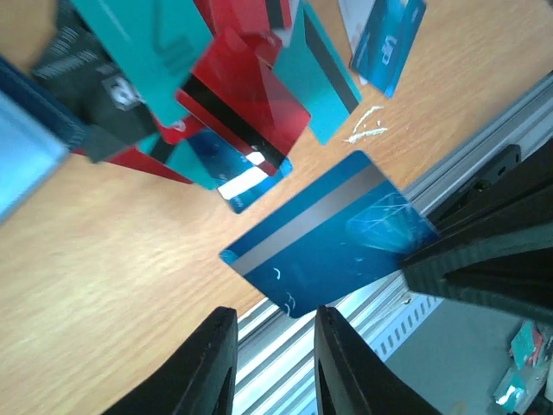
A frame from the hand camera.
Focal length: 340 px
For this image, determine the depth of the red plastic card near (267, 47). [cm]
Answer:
21.6 cm
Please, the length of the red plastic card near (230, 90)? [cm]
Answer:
8.4 cm
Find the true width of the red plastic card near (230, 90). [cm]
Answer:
5.4 cm
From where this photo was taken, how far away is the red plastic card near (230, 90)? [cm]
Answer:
20.7 cm
